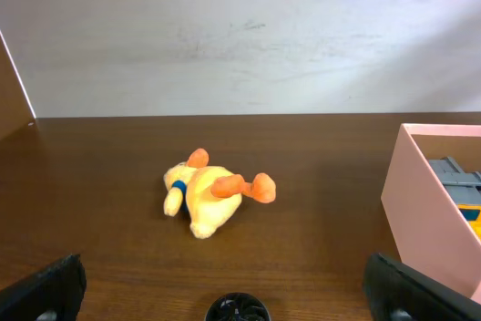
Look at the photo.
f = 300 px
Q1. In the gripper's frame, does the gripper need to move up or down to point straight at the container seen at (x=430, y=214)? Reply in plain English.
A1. It's down.

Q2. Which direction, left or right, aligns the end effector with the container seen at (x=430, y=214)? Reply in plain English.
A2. Right.

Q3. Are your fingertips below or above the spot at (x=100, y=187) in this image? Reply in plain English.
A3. In the image, the fingertips are below the spot at (x=100, y=187).

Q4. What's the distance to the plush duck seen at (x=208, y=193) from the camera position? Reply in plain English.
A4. That's 0.320 m.

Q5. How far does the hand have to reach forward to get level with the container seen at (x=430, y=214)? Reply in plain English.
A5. 0.125 m more.

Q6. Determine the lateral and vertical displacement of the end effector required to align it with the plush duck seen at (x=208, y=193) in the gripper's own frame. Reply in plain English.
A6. Go 0.019 m left and 0.097 m down.

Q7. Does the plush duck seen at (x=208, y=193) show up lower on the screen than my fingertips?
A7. No.

